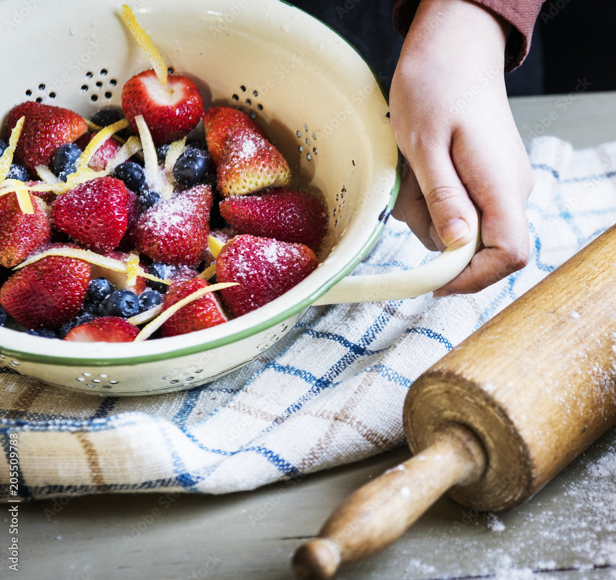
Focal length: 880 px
point (x=325, y=170) vs the blueberry at (x=120, y=304) nearer - the blueberry at (x=120, y=304)
point (x=85, y=166) vs point (x=356, y=247) nearer - point (x=356, y=247)
est. distance the strawberry at (x=278, y=215) to the blueberry at (x=120, y=304) - 7.9 cm
depth to the yellow citrus peel at (x=90, y=260) - 36.3 cm
distance from camera to the strawberry at (x=278, y=215) - 38.3 cm
depth to point (x=323, y=406) - 34.5 cm
distance the yellow citrus peel at (x=90, y=260) to point (x=356, y=247) - 11.6 cm
3D distance between point (x=85, y=166) and point (x=325, y=170) - 10.8 cm
